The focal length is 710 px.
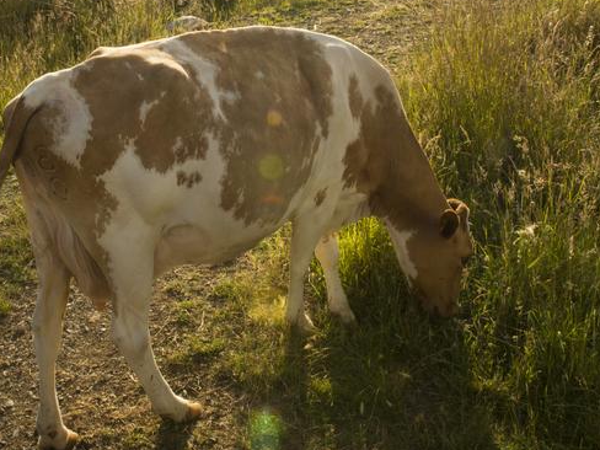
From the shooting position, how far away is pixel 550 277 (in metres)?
4.05

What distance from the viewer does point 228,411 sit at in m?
3.72

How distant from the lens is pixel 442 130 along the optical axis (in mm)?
5344

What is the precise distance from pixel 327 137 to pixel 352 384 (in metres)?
1.32

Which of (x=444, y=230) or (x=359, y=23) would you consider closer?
(x=444, y=230)

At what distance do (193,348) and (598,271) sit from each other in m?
2.31

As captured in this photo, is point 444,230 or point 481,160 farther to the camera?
point 481,160

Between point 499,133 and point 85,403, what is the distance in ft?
11.0

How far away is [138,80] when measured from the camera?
3.01 m

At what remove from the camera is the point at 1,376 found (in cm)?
391

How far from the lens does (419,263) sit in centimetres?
410

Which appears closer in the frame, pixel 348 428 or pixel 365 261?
pixel 348 428

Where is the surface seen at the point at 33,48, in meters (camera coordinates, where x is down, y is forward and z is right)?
(-1.89, 7.40, -2.85)

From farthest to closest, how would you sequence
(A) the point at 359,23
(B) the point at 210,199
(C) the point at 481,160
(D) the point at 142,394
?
1. (A) the point at 359,23
2. (C) the point at 481,160
3. (D) the point at 142,394
4. (B) the point at 210,199

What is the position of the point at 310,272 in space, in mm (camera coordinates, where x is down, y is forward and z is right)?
(311, 4661, 68)

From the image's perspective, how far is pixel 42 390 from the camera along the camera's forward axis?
11.1ft

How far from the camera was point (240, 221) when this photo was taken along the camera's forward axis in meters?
3.37

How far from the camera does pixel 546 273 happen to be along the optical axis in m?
4.04

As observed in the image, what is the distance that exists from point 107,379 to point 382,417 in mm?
1526

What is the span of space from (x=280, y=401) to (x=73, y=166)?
1.69 metres

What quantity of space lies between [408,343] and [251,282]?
1135mm

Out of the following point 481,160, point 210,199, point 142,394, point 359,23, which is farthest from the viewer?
point 359,23

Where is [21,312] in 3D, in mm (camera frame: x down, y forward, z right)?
(552, 4397, -1749)
